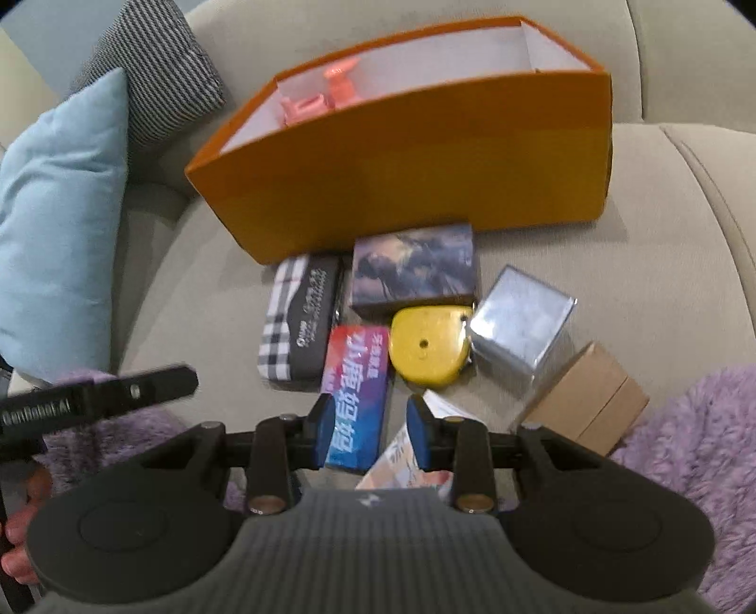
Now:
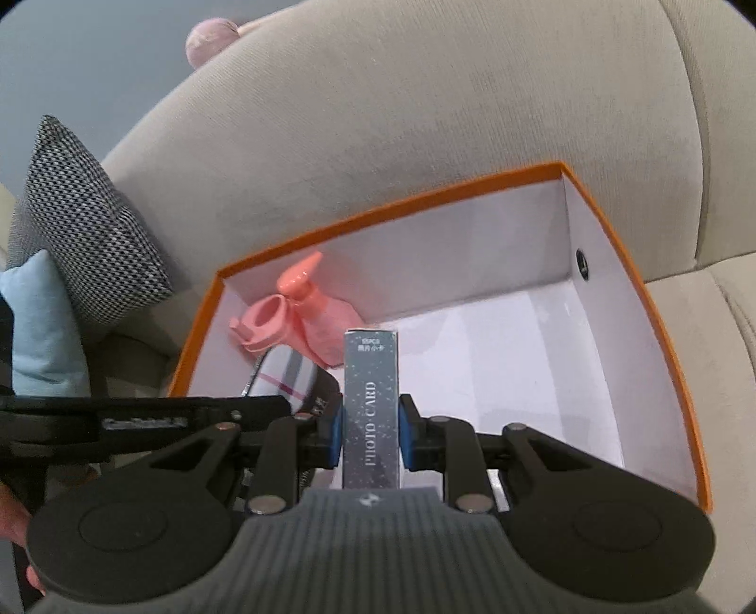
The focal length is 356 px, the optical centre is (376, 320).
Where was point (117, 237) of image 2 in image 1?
[187, 59]
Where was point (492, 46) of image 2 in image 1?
out of view
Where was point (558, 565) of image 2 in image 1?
on the gripper
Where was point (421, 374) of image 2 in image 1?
hidden
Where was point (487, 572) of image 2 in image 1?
on the gripper
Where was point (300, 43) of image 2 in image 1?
out of view
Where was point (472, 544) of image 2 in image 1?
on the gripper
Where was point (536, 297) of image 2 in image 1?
hidden
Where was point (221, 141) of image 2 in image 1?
out of view
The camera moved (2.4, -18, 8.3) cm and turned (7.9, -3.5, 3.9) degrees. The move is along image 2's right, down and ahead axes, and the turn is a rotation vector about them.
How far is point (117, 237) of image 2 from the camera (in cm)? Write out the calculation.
In image 1: (187, 59)
Lens distortion: too large to triangulate
Depth by eye: about 27.9 cm
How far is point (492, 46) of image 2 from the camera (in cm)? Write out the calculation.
In image 1: out of view, so can't triangulate
Depth by eye: about 16.0 cm
